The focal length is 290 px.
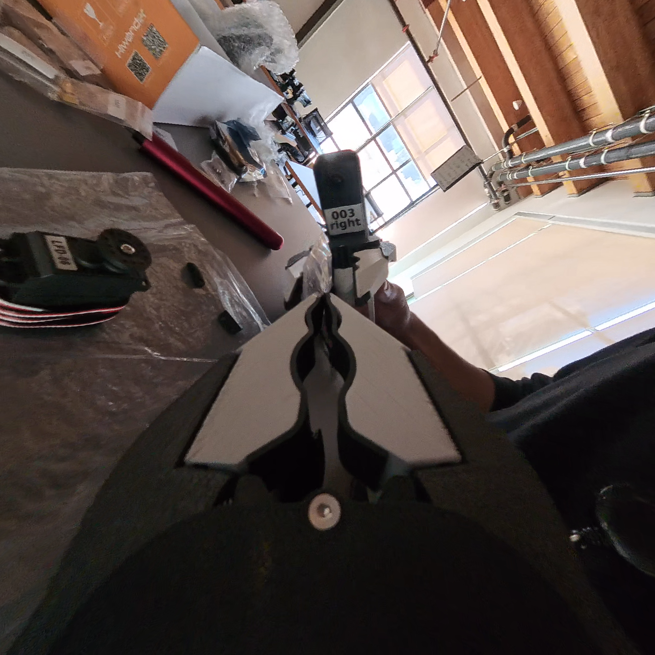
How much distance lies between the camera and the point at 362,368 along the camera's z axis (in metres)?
0.09

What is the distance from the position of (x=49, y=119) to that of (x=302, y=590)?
0.28 meters

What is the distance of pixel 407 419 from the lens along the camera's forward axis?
73 millimetres

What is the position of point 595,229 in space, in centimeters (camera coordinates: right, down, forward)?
(273.6, -100.6, 294.7)

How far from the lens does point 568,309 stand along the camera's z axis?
7.518 feet

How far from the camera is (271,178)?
0.47 m

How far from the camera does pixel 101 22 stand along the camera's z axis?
23.3 centimetres

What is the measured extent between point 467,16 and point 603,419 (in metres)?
5.67

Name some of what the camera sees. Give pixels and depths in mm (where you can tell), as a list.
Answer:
- black servo (56, 268): 108 mm
- clear plastic sheet (94, 351)
- orange box (113, 32): 235 mm
- small clear plastic bag (315, 271)
- red tube (214, 194): 285 mm

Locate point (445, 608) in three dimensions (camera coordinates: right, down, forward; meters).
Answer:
(0.017, 0.040, 0.042)

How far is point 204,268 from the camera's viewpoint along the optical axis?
0.24m

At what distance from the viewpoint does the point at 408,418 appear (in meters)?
0.07

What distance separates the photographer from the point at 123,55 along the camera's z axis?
243 mm

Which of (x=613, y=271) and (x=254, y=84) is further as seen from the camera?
(x=613, y=271)

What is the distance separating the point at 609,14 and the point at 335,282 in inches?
151.80

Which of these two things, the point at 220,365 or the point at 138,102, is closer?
the point at 220,365

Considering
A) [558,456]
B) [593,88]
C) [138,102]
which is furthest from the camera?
[593,88]

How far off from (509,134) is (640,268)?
3143mm
